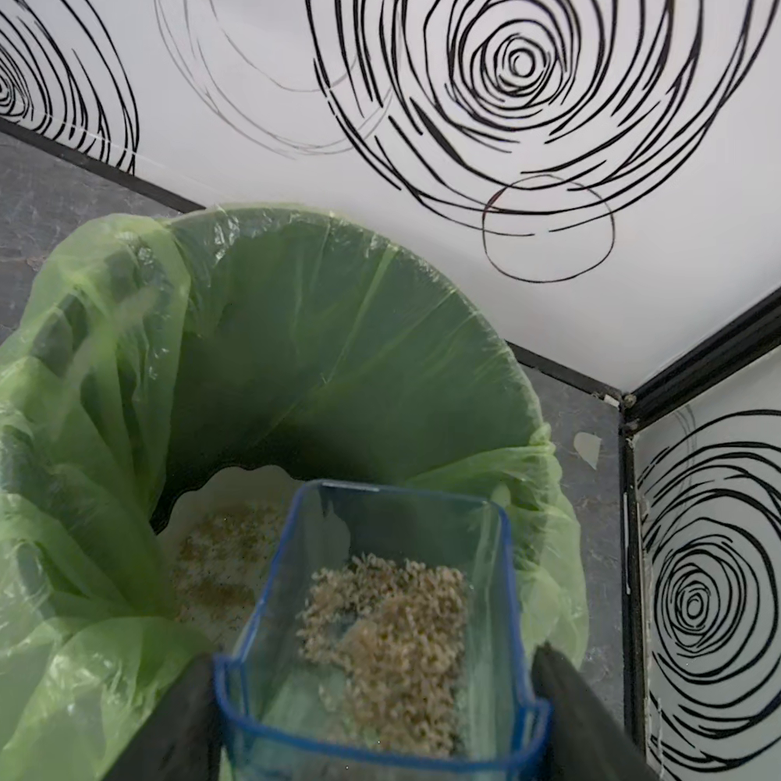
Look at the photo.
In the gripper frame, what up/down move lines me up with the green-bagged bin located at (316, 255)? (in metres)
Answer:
up by 0.027 m
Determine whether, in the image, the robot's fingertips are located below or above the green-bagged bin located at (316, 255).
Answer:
below
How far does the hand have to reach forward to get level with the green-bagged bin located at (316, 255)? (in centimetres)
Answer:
18.3 cm
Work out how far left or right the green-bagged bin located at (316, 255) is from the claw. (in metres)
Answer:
left by 0.031 m
